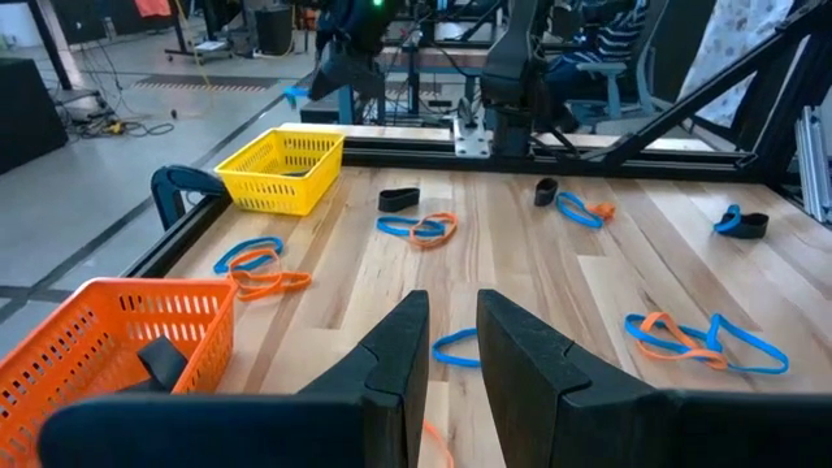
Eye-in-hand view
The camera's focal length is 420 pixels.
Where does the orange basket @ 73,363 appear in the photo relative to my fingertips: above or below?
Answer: below
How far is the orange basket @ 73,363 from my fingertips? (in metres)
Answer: around 0.308 m
